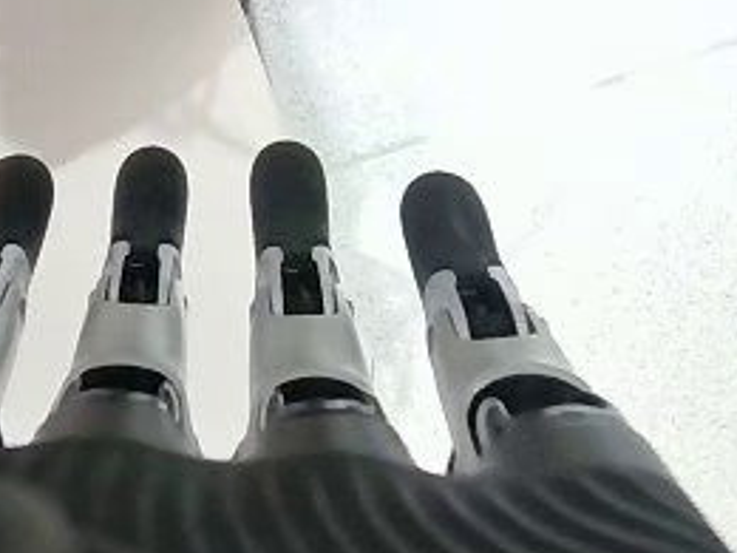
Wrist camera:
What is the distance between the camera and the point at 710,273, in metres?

0.650m.

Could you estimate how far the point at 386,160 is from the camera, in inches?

24.8in.

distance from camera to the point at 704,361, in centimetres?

67.0cm.

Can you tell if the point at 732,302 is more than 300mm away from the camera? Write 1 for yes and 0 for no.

1

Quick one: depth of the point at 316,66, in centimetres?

61.0cm.

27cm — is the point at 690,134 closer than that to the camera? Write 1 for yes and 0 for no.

0

